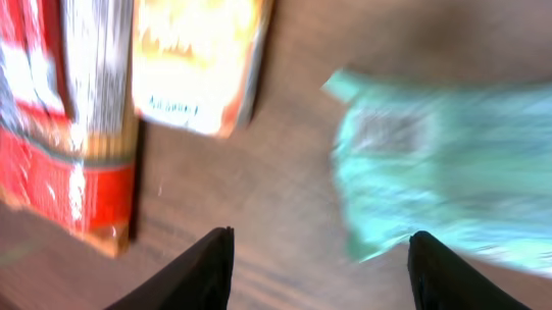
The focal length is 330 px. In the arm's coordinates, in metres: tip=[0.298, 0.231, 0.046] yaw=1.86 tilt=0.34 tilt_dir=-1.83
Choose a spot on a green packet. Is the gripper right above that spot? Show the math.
Green packet: pixel (506, 167)
Spot straight below the gripper: (361, 173)
Offset right in the picture ≈ 0.057 m
Offset up in the picture ≈ 0.010 m
Picture right, in the arm's axes = (cos(yaw), sin(yaw)) = (cos(1.86), sin(1.86)) = (-0.285, 0.958)
Picture up, in the arm's axes = (-sin(yaw), cos(yaw)) = (-0.958, -0.285)
Move = offset right * picture right + offset up * picture up = 0.057 * (-0.285, 0.958) + 0.010 * (-0.958, -0.285) = (-0.026, 0.052) m
Goal = tip + move = (0.298, 0.231) + (-0.026, 0.052) = (0.272, 0.283) m
Length of the move = sqrt((-0.026)^2 + 0.052^2) = 0.058 m
Lined up (within 0.02 m)? 0.058 >= 0.02, so no
